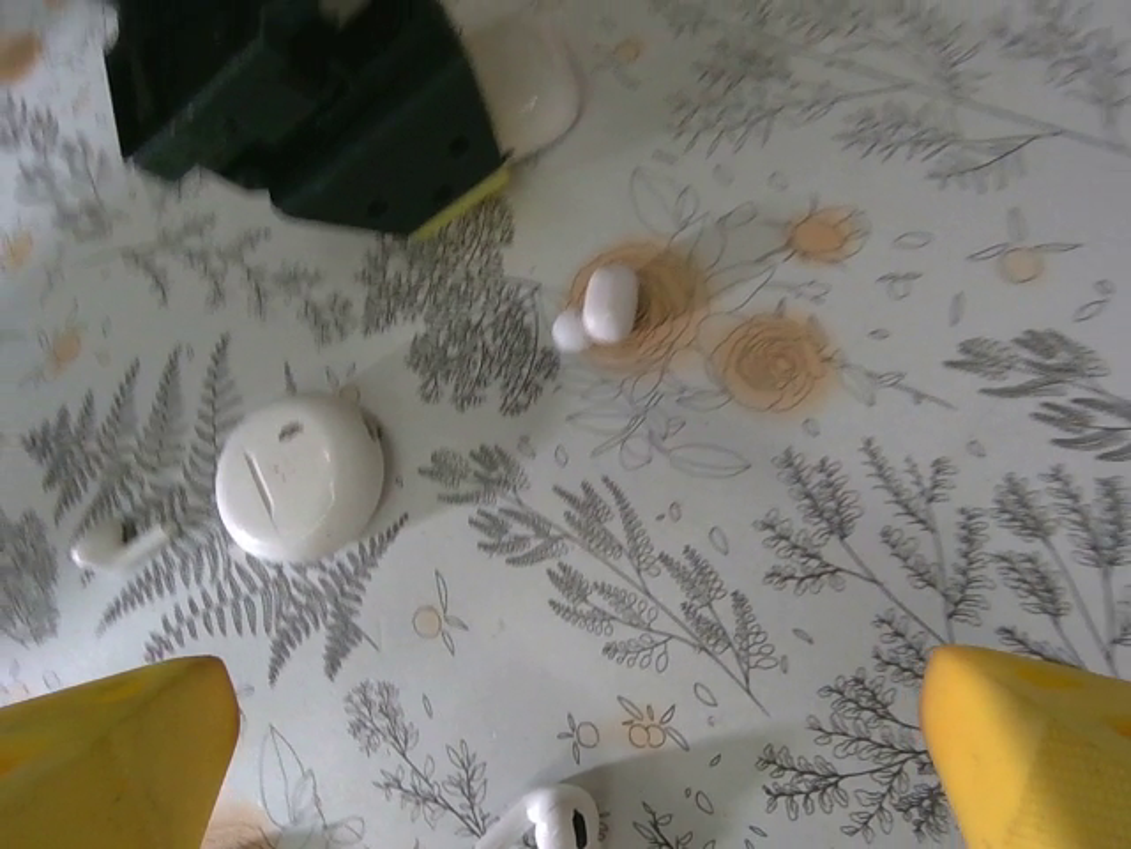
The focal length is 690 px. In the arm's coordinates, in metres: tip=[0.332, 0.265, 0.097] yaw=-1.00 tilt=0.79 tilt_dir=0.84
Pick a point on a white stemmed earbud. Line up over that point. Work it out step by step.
White stemmed earbud: at (112, 547)
Spot straight below the gripper: (664, 668)
Gap right in the picture ≈ -0.170 m
Gap up in the picture ≈ 0.037 m
Picture right, in the arm's axes = (cos(yaw), sin(yaw)) = (cos(-1.00), sin(-1.00)) = (0.540, -0.841)
Picture up, in the arm's axes = (-sin(yaw), cos(yaw)) = (0.841, 0.540)
Move = gap right × picture right + gap up × picture up = -0.170 × (0.540, -0.841) + 0.037 × (0.841, 0.540) = (-0.061, 0.163) m
Goal = tip + move = (0.332, 0.265) + (-0.061, 0.163) = (0.271, 0.428) m
Distance to move = √((-0.061)² + 0.163²) = 0.174 m
Lined up already (within 0.02 m)? 0.174 ≥ 0.02, so no
